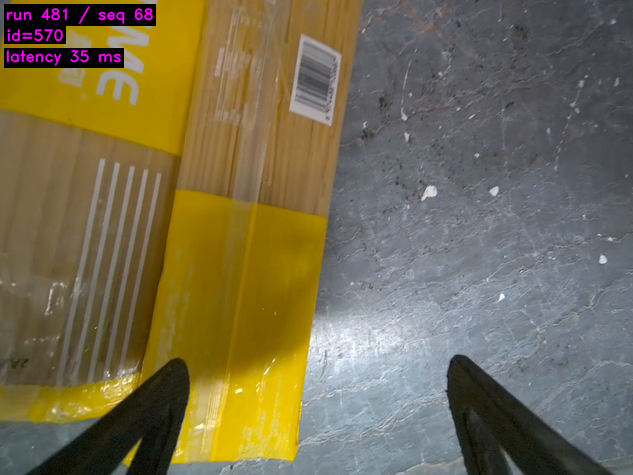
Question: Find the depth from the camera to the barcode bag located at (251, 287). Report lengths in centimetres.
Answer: 13.3

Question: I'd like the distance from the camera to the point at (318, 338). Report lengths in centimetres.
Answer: 16.9

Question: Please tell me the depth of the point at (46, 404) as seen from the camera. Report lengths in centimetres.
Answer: 11.9

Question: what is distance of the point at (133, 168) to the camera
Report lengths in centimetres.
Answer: 12.5

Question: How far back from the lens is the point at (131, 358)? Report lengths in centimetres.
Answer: 13.1

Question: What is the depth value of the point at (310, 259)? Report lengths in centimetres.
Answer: 14.4

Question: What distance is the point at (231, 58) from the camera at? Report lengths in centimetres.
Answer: 12.6

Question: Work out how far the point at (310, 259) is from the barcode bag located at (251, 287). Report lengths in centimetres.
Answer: 3.4

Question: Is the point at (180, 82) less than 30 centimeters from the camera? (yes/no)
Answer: yes

